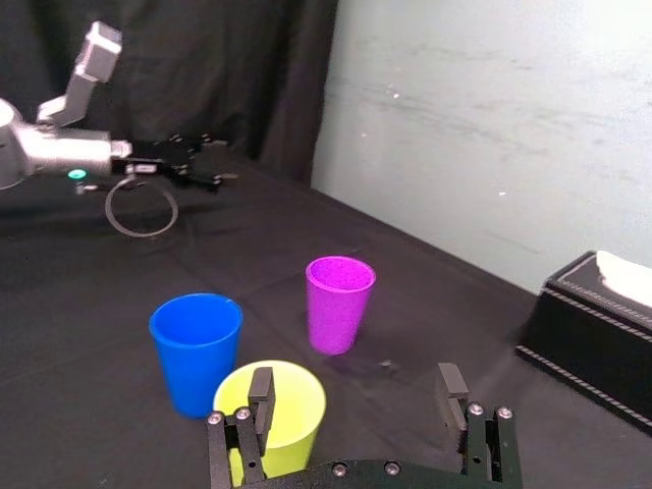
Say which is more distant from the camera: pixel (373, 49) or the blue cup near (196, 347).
Pixel (373, 49).
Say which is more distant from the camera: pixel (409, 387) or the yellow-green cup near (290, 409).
Pixel (409, 387).
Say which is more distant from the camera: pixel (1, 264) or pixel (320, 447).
Pixel (1, 264).
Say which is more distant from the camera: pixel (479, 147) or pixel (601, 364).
Pixel (479, 147).
